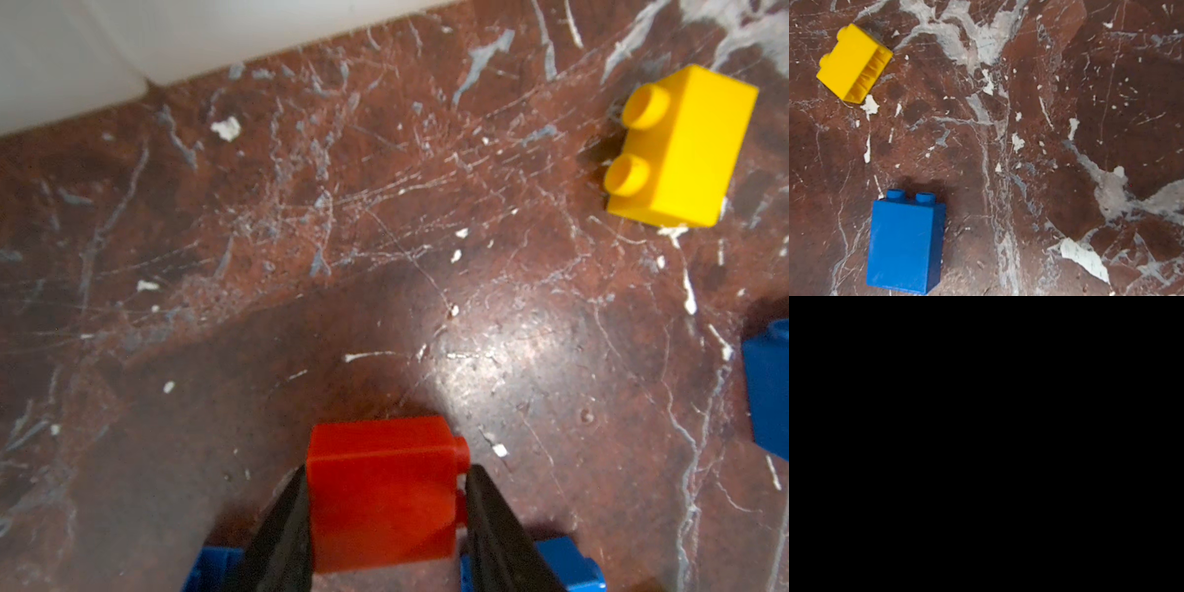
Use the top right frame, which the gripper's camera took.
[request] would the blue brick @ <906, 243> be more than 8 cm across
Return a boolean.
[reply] false
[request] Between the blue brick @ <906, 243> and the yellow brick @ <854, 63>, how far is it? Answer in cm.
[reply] Best guess: 8.6 cm.
